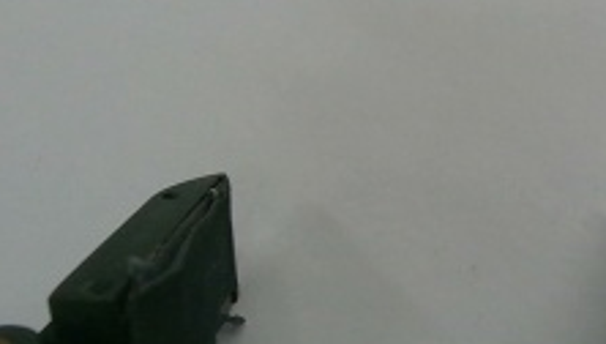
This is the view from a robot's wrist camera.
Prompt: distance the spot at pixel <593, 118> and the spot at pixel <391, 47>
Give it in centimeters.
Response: approx 4.6 cm

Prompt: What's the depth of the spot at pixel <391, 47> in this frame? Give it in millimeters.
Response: Its depth is about 132 mm.

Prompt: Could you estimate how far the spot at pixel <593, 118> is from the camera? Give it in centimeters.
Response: Depth: 11.5 cm.

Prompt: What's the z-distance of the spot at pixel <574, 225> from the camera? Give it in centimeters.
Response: Maybe 10.5 cm.

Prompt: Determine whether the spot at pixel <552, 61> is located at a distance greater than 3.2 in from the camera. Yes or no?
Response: Yes

